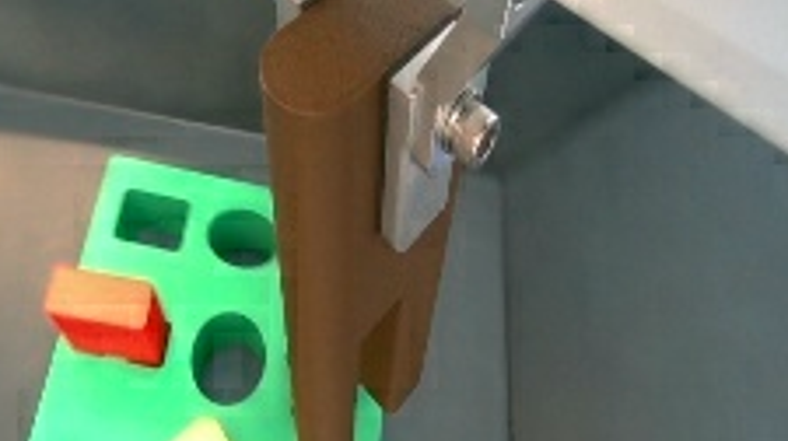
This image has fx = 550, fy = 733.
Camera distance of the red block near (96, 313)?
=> around 33.3 cm
